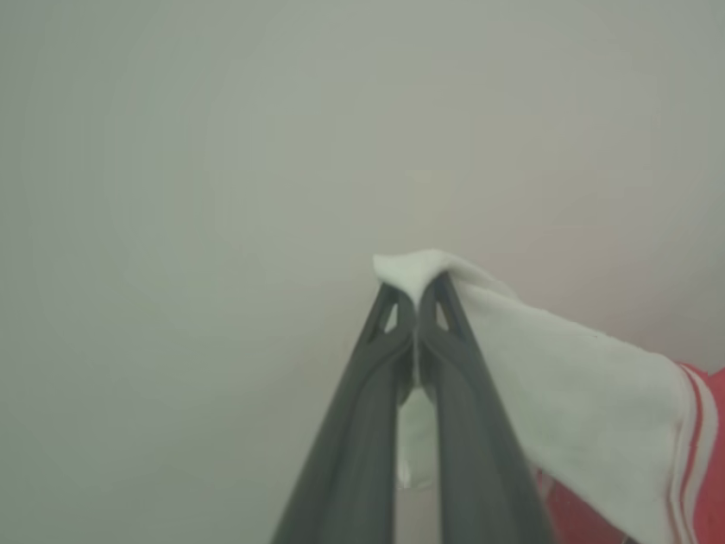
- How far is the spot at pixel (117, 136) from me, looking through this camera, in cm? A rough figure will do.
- 30 cm
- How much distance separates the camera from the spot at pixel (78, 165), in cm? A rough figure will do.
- 30 cm
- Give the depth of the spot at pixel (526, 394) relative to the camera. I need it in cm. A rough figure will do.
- 12 cm
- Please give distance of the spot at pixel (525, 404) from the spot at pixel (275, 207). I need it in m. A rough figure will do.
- 0.25 m
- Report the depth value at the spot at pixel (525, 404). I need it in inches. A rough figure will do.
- 5 in
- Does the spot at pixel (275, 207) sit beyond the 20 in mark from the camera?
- no
